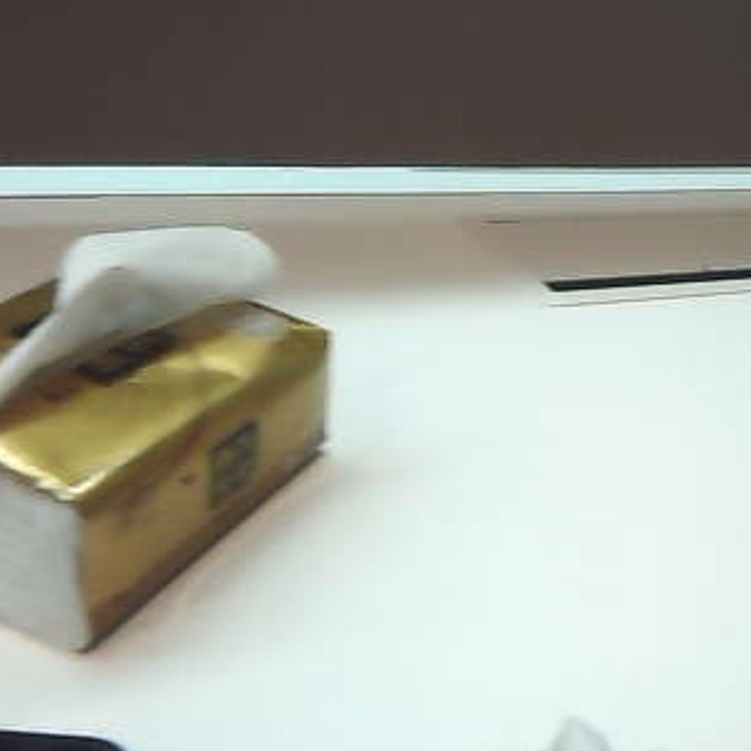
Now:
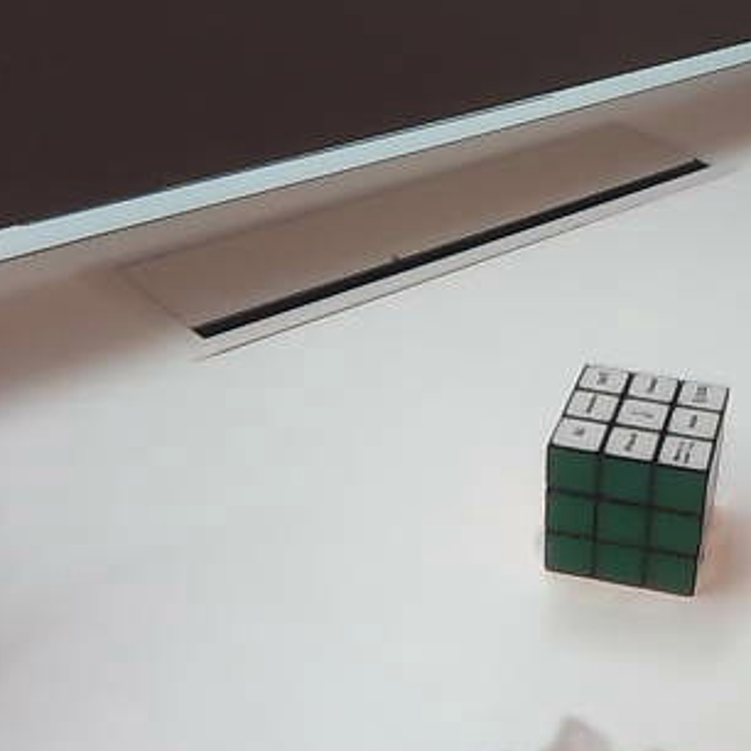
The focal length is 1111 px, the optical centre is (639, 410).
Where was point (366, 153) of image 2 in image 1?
[688, 181]
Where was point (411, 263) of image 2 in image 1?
[723, 276]
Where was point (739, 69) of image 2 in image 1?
out of view
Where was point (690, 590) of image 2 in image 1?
out of view
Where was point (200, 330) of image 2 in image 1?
[549, 284]
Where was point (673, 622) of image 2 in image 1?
out of view
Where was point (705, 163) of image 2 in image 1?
out of view
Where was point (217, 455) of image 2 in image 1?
[559, 380]
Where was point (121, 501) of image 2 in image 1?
[486, 394]
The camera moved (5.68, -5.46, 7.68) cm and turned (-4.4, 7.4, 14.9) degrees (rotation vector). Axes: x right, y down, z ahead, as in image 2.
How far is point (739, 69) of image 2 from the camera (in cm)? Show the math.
In image 1: out of view, so can't triangulate
Depth by eye ≈ 94.7 cm
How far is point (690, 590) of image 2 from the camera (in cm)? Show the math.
In image 1: out of view, so can't triangulate
Depth by eye ≈ 40.5 cm
